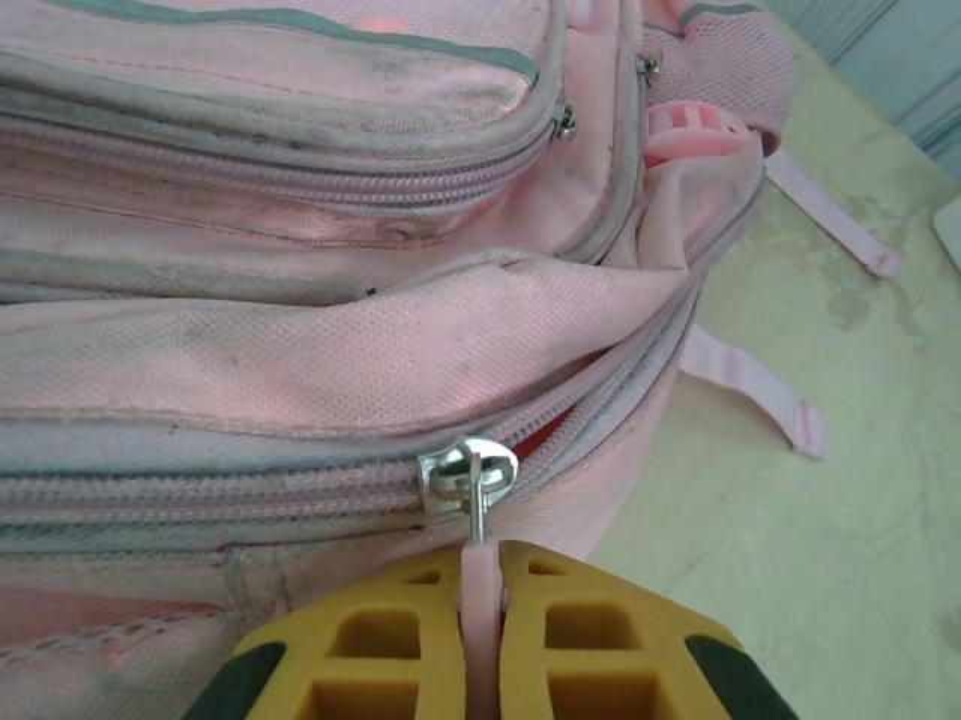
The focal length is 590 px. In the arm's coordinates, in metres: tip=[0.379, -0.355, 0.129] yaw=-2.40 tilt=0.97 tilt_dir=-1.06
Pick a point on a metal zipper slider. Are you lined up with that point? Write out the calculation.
Metal zipper slider: pixel (478, 464)
Spot straight below the gripper: (371, 614)
Offset right in the image ≈ -0.005 m, ignoring height (the point only appears right of the landing spot because of the viewpoint)
Offset up in the image ≈ 0.012 m
Image right, in the arm's axes = (cos(yaw), sin(yaw)) = (cos(-2.40), sin(-2.40)) = (-0.737, -0.675)
Image up, in the arm's axes = (-sin(yaw), cos(yaw)) = (0.675, -0.737)
Move = offset right × image right + offset up × image up = -0.005 × (-0.737, -0.675) + 0.012 × (0.675, -0.737) = (0.012, -0.005) m
New position = tip + move = (0.379, -0.355) + (0.012, -0.005) = (0.391, -0.360) m
Length of the move = √(0.012² + (-0.005)²) = 0.013 m
Lined up (within 0.02 m)? 0.013 < 0.02, so yes
